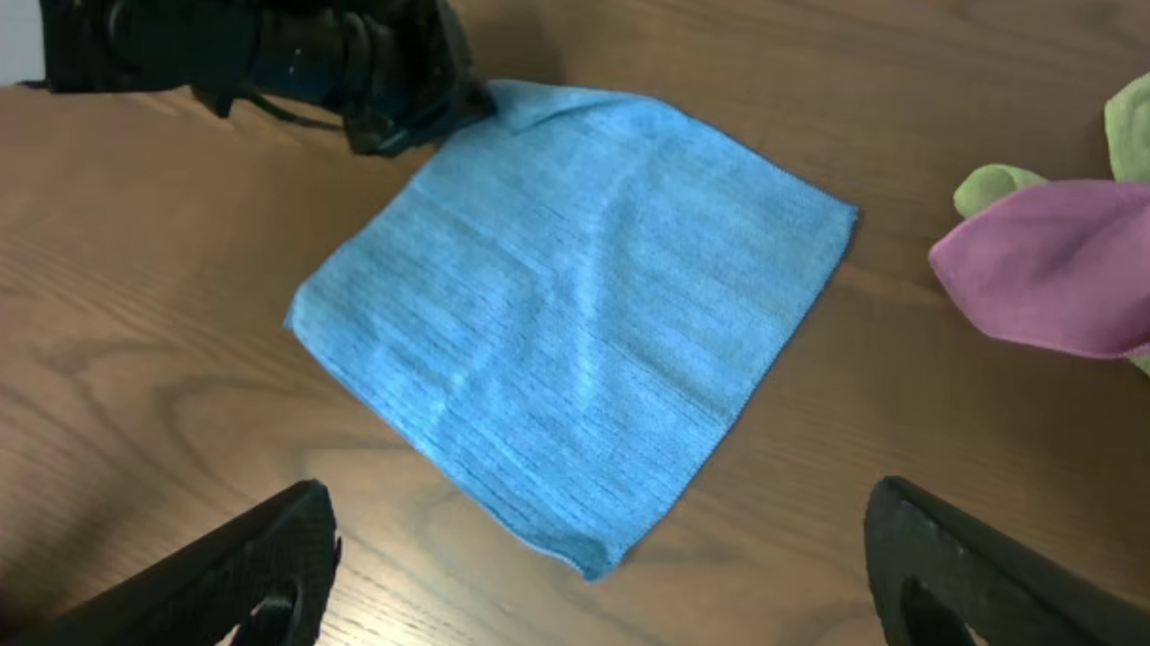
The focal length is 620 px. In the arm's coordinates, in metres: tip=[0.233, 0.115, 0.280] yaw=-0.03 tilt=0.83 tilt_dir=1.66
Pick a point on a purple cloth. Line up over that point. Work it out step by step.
Purple cloth: pixel (1071, 268)
Spot straight below the gripper: (655, 552)
Error right in the image ≈ 0.242 m
Error up in the image ≈ 0.151 m
Image right, in the arm's axes = (cos(yaw), sin(yaw)) = (cos(-0.03), sin(-0.03)) = (1.000, -0.030)
Image up, in the arm's axes = (-sin(yaw), cos(yaw)) = (0.030, 1.000)
Move = error right × image right + error up × image up = 0.242 × (1.000, -0.030) + 0.151 × (0.030, 1.000) = (0.247, 0.144) m
New position = tip + move = (0.233, 0.115) + (0.247, 0.144) = (0.480, 0.259) m
Distance to move = √(0.247² + 0.144²) = 0.286 m
Lined up already (within 0.02 m)? 0.286 ≥ 0.02, so no
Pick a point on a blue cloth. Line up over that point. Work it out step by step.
Blue cloth: pixel (552, 313)
Spot straight below the gripper: (655, 552)
Error right in the image ≈ -0.066 m
Error up in the image ≈ 0.150 m
Image right, in the arm's axes = (cos(yaw), sin(yaw)) = (cos(-0.03), sin(-0.03)) = (1.000, -0.030)
Image up, in the arm's axes = (-sin(yaw), cos(yaw)) = (0.030, 1.000)
Move = error right × image right + error up × image up = -0.066 × (1.000, -0.030) + 0.150 × (0.030, 1.000) = (-0.062, 0.152) m
New position = tip + move = (0.233, 0.115) + (-0.062, 0.152) = (0.171, 0.267) m
Distance to move = √((-0.062)² + 0.152²) = 0.164 m
Lined up already (within 0.02 m)? 0.164 ≥ 0.02, so no
